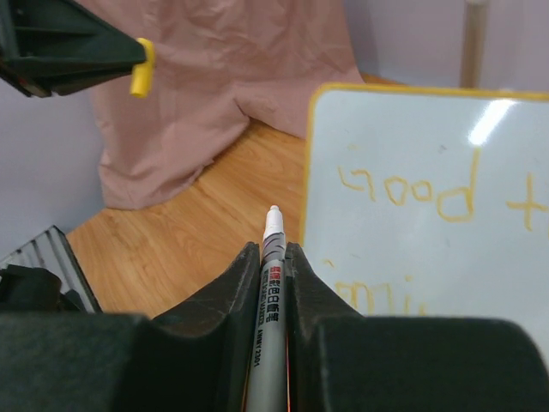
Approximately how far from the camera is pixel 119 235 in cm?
68.7

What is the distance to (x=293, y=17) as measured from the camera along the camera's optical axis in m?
0.692

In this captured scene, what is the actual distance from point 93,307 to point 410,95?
1.796 feet

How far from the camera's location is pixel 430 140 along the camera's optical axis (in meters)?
0.317

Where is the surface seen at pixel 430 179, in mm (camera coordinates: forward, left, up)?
(323, -139, 23)

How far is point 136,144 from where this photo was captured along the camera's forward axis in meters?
0.723

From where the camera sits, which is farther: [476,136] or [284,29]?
[284,29]

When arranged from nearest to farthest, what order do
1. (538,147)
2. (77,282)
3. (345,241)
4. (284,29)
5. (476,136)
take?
1. (538,147)
2. (476,136)
3. (345,241)
4. (77,282)
5. (284,29)

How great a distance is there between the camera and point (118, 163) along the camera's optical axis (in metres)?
0.719

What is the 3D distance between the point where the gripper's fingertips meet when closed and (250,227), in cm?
45.9

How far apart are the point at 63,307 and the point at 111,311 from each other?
6.5cm

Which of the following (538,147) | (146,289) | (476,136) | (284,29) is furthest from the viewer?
(284,29)

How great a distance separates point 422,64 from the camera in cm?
72.1

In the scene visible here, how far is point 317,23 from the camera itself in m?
0.705

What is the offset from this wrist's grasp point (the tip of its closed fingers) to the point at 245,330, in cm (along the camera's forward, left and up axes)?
(-5.4, 0.7, -1.3)

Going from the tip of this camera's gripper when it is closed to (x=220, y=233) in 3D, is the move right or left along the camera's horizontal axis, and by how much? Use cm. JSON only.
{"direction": "left", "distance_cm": 9.0}

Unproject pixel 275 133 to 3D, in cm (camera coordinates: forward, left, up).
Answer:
(76.7, -0.4, 15.1)

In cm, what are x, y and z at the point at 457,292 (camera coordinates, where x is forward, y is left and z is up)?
(32.8, -16.7, -7.8)

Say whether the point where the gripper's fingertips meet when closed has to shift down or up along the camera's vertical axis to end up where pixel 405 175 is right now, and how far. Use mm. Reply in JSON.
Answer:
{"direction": "up", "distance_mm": 47}

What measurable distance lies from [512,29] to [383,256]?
17.89 inches

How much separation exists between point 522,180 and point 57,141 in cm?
74.0

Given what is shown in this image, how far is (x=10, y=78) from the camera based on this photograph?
25.8cm

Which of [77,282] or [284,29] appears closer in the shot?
[77,282]

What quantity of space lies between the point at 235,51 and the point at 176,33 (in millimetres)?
109

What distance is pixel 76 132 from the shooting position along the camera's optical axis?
714 millimetres

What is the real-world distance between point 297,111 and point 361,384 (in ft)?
2.418

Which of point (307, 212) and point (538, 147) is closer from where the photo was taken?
point (538, 147)
